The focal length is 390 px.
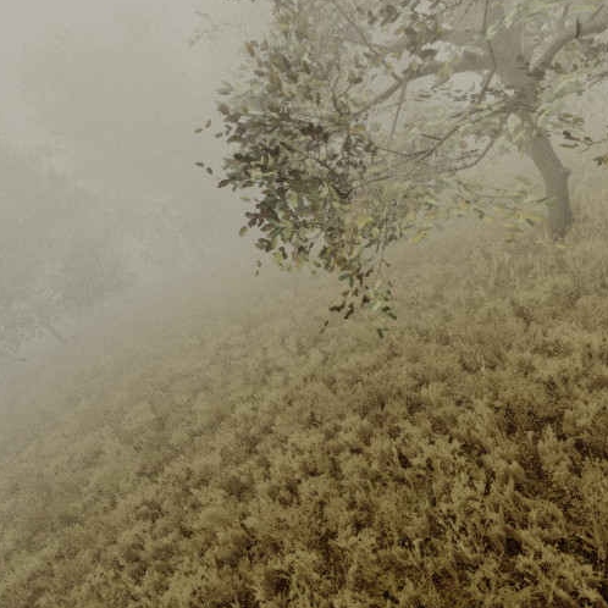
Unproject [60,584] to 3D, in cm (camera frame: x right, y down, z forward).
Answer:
(-366, 424, 569)

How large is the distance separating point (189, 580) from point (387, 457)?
2903mm

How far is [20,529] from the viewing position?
25.6ft

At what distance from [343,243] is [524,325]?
342 centimetres

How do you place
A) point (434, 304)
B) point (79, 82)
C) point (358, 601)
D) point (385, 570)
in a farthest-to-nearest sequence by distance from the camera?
1. point (79, 82)
2. point (434, 304)
3. point (385, 570)
4. point (358, 601)

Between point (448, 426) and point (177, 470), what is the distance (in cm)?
477

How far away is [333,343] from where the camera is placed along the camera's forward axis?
8.97 meters

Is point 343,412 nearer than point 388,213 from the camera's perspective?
Yes

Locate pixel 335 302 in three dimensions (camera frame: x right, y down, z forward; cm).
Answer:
(89, 0, 1090)

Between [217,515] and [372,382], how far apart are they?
3.13 meters

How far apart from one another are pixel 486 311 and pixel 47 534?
9.34m

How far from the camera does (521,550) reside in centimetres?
357

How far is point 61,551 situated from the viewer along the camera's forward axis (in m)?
6.49

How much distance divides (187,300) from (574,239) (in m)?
19.2

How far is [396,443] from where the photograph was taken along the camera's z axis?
210 inches

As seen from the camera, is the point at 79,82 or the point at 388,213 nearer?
the point at 388,213

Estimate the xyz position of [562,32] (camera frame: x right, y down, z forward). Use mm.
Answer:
(4214, -4376, 6591)

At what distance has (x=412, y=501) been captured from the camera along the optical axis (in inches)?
184

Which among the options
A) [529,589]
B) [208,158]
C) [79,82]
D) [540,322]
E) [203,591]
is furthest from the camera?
[208,158]

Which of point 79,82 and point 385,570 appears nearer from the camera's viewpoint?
point 385,570

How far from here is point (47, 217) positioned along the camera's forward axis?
28363 mm

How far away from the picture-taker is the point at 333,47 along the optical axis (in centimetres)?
534

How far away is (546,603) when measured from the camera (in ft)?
10.0
